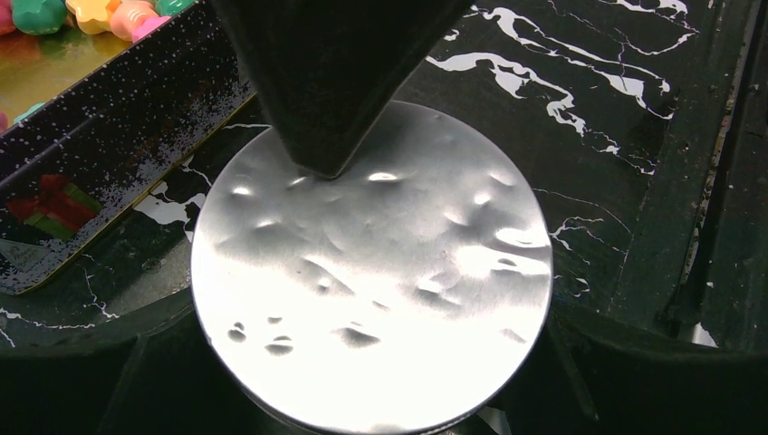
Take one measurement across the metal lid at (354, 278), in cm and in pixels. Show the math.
Physical size ≈ 7.7 cm
Edges: (198, 313), (548, 236)
Size in the image = √((548 - 198)² + (313 - 236)²) = 358 px
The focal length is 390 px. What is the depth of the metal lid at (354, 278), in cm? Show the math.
Distance from the camera = focal length × physical size / size in the image = 390 × 7.7 / 358 = 8.4 cm
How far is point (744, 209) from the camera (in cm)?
17.4
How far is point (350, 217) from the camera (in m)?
0.090
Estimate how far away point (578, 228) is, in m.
0.164
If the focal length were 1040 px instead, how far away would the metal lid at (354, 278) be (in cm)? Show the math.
Distance from the camera = focal length × physical size / size in the image = 1040 × 7.7 / 358 = 22.4 cm
